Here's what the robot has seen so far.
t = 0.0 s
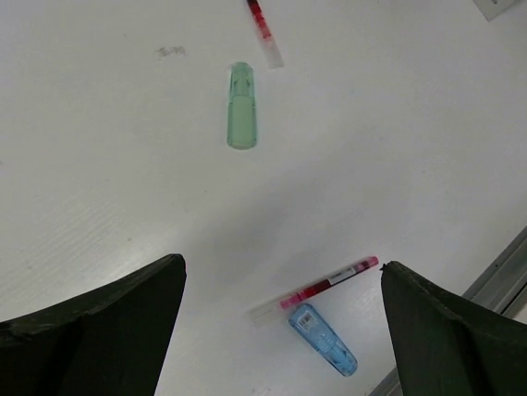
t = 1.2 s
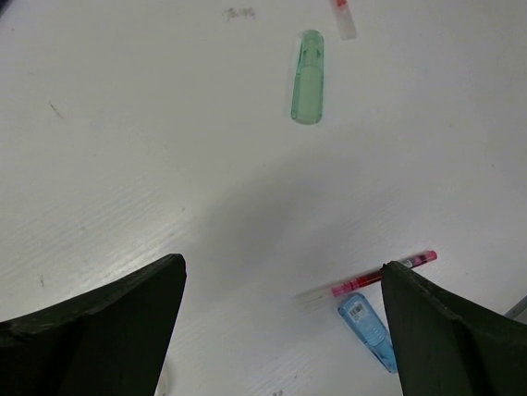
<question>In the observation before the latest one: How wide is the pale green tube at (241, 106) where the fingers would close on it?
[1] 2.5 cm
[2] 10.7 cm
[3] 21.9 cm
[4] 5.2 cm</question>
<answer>1</answer>
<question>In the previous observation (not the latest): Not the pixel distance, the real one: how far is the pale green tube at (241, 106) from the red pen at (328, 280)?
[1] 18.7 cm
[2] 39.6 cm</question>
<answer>1</answer>
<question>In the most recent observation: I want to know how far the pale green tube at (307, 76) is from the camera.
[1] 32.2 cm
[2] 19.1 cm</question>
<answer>1</answer>
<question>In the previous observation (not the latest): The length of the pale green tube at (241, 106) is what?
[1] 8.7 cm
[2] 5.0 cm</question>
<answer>1</answer>
